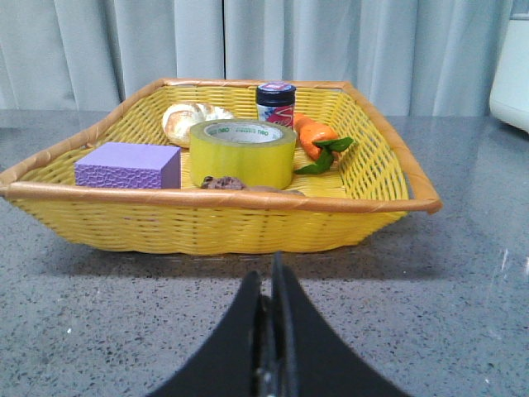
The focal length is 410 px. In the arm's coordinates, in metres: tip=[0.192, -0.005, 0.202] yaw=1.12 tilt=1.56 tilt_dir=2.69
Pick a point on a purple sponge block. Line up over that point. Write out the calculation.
Purple sponge block: pixel (128, 164)
Where the gripper would land: below the image
Error right in the image ≈ -0.098 m
Error up in the image ≈ 0.176 m
Image right, in the arm's axes = (cos(yaw), sin(yaw)) = (cos(1.12), sin(1.12)) = (0.436, 0.900)
Image up, in the arm's axes = (-sin(yaw), cos(yaw)) = (-0.900, 0.436)
Move = error right * image right + error up * image up = -0.098 * (0.436, 0.900) + 0.176 * (-0.900, 0.436) = (-0.201, -0.011) m
Target = tip + move = (0.192, -0.005) + (-0.201, -0.011) = (-0.009, -0.016) m
Length of the move = sqrt((-0.201)^2 + (-0.011)^2) = 0.201 m
Already lined up (within 0.02 m)? 0.201 >= 0.02, so no
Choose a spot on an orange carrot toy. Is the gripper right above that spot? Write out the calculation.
Orange carrot toy: pixel (318, 137)
Where the gripper would land: below the image
Error right in the image ≈ 0.058 m
Error up in the image ≈ 0.356 m
Image right, in the arm's axes = (cos(yaw), sin(yaw)) = (cos(1.12), sin(1.12)) = (0.436, 0.900)
Image up, in the arm's axes = (-sin(yaw), cos(yaw)) = (-0.900, 0.436)
Move = error right * image right + error up * image up = 0.058 * (0.436, 0.900) + 0.356 * (-0.900, 0.436) = (-0.295, 0.207) m
Target = tip + move = (0.192, -0.005) + (-0.295, 0.207) = (-0.103, 0.202) m
Length of the move = sqrt((-0.295)^2 + 0.207^2) = 0.360 m
Lined up (within 0.02 m)? 0.360 >= 0.02, so no
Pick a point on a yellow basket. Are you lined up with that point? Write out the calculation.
Yellow basket: pixel (249, 222)
Where the gripper would land: below the image
Error right in the image ≈ -0.014 m
Error up in the image ≈ 0.141 m
Image right, in the arm's axes = (cos(yaw), sin(yaw)) = (cos(1.12), sin(1.12)) = (0.436, 0.900)
Image up, in the arm's axes = (-sin(yaw), cos(yaw)) = (-0.900, 0.436)
Move = error right * image right + error up * image up = -0.014 * (0.436, 0.900) + 0.141 * (-0.900, 0.436) = (-0.133, 0.049) m
Target = tip + move = (0.192, -0.005) + (-0.133, 0.049) = (0.059, 0.044) m
Length of the move = sqrt((-0.133)^2 + 0.049^2) = 0.142 m
Lined up (within 0.02 m)? 0.142 >= 0.02, so no
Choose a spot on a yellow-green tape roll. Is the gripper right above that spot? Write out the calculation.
Yellow-green tape roll: pixel (241, 152)
Where the gripper would land: below the image
Error right in the image ≈ -0.025 m
Error up in the image ≈ 0.265 m
Image right, in the arm's axes = (cos(yaw), sin(yaw)) = (cos(1.12), sin(1.12)) = (0.436, 0.900)
Image up, in the arm's axes = (-sin(yaw), cos(yaw)) = (-0.900, 0.436)
Move = error right * image right + error up * image up = -0.025 * (0.436, 0.900) + 0.265 * (-0.900, 0.436) = (-0.249, 0.093) m
Target = tip + move = (0.192, -0.005) + (-0.249, 0.093) = (-0.057, 0.088) m
Length of the move = sqrt((-0.249)^2 + 0.093^2) = 0.266 m
Lined up (within 0.02 m)? 0.266 >= 0.02, so no
